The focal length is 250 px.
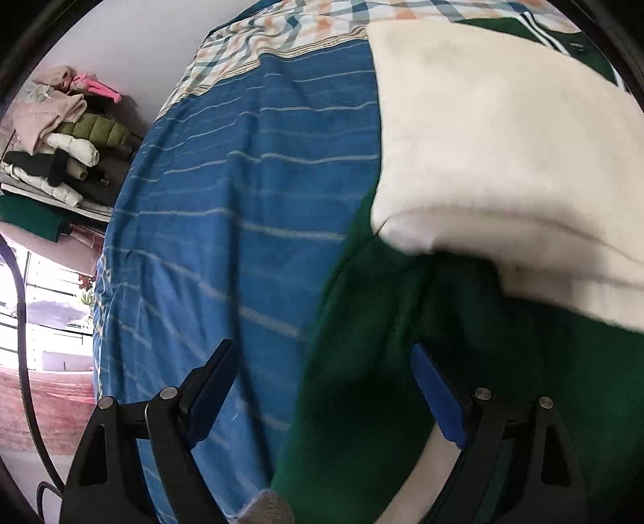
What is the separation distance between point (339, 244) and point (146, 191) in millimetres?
365

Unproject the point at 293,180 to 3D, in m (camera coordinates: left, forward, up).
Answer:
(0.023, 0.174, 0.068)

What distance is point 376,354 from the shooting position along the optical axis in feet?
0.366

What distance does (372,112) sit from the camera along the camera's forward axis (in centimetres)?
16.0

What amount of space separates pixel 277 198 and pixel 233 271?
0.064 meters

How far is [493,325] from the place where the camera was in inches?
3.67

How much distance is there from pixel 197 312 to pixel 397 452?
0.181 metres

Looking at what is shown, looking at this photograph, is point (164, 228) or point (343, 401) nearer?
point (343, 401)

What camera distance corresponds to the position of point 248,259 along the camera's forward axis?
175 millimetres

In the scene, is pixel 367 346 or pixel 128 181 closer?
pixel 367 346

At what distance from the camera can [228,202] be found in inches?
7.82

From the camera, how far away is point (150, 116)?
0.947 meters

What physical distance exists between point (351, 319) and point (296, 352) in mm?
44

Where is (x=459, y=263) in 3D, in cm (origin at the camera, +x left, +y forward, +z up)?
(-6.7, 10.8, 0.4)

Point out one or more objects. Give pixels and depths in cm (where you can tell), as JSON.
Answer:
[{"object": "blue striped bedsheet", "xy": [250, 193], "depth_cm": 19.1}, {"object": "checked shirt", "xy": [302, 28]}]

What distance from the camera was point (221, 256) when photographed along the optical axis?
186 millimetres

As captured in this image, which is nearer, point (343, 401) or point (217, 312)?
point (343, 401)

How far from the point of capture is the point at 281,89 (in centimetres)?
21.5
